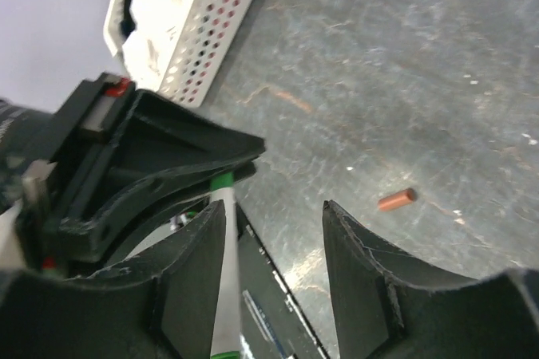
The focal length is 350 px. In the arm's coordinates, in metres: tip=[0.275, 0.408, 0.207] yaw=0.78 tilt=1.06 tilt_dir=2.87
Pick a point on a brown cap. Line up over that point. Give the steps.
Brown cap: pixel (402, 197)
Going straight down, the gripper lands at: (428, 183)
Offset right in the picture: about -0.018 m
Offset up in the picture: about -0.013 m
Picture right, in the arm's axes = (cos(yaw), sin(yaw)) = (cos(0.78), sin(0.78)) = (0.711, 0.703)
Picture up, in the arm's axes = (-sin(yaw), cos(yaw)) = (-0.703, 0.711)
Move = offset right * picture right + offset up * picture up = -0.018 * (0.711, 0.703) + (-0.013) * (-0.703, 0.711) = (-0.004, -0.022) m
New position = tip + move = (0.275, 0.408) + (-0.004, -0.022) = (0.271, 0.386) m
Distance to move = sqrt((-0.004)^2 + (-0.022)^2) = 0.022 m
Lined up to begin with (within 0.02 m)? 0.022 >= 0.02, so no
